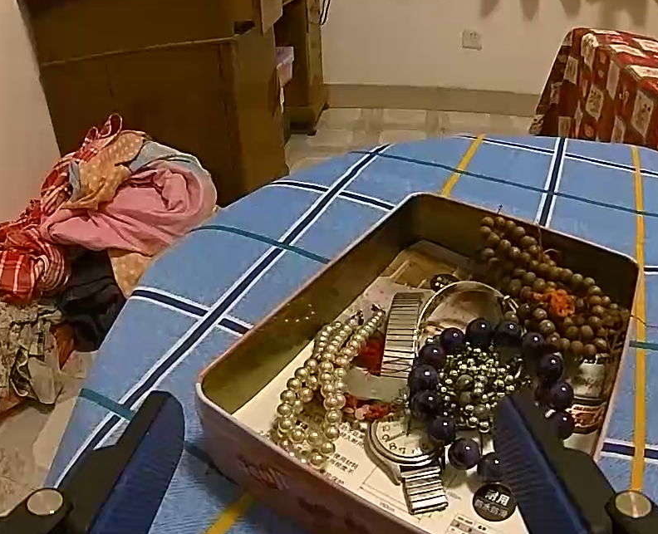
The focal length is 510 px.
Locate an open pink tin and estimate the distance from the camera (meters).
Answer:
(331, 523), 0.167 meters

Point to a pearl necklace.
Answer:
(319, 399)

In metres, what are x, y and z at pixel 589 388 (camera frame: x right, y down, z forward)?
(0.130, 0.061, 0.228)

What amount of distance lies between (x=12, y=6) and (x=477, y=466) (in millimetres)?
1392

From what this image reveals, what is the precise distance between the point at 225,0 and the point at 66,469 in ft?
3.512

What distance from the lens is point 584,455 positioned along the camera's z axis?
84mm

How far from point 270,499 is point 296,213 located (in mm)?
227

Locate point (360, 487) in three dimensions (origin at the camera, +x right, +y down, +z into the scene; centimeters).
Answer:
(1.3, 9.2, 20.1)

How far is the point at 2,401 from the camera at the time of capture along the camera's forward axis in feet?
2.979

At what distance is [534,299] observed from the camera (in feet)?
0.809

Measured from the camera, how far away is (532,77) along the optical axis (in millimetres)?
2097

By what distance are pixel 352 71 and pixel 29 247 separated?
1.693 m

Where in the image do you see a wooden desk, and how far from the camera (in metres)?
[182, 58], 1.108 metres

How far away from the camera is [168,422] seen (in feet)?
0.335

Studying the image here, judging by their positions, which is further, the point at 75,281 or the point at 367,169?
the point at 75,281

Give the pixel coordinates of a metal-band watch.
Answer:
(410, 461)

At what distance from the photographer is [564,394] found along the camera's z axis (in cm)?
21.0

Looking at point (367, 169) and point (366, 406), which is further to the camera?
point (367, 169)

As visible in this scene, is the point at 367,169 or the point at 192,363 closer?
the point at 192,363

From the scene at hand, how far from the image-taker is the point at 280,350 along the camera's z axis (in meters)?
0.243

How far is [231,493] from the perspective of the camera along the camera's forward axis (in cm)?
19.6
